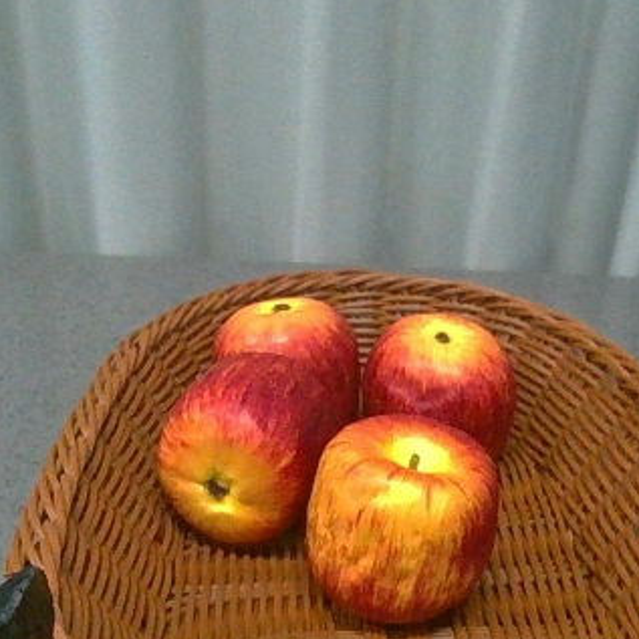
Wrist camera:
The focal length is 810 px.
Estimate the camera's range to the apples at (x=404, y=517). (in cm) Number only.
25.5
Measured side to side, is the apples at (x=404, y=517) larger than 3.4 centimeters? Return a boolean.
true
